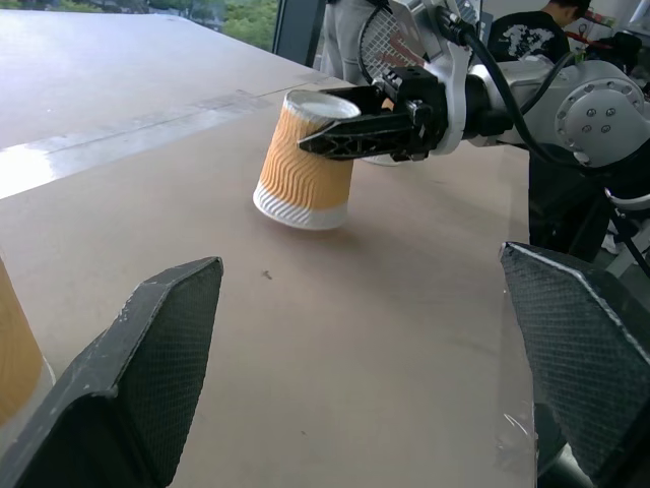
The yellow paper cup near 305,163 to the spot at pixel 480,382, how far?
=> roughly 18.1 cm
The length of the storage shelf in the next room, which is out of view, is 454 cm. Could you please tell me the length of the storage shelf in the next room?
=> It is 454 cm.
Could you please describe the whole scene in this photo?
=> A robot arm with a black gripper is holding an upside-down orange and white paper cup over a light brown table. Two dark gripper fingers frame the view in the foreground, and part of another orange object shows at the left edge. In the background there is a window with greenery outside and a person in a dark shirt.
i need the depth for the spot at pixel 524,308
=> roughly 9.1 cm
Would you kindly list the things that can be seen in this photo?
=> A table, an orange and white ridged cup, a robot arm with a black gripper, two dark gripper fingers in the foreground, part of another orange object, a window and people in the background.
How far is the spot at pixel 296,165 from me, looking through this camera?
=> roughly 28.2 cm
Of the brown table near 386,336 and the spot at pixel 360,256, which one is farther from the camera?
=> the spot at pixel 360,256
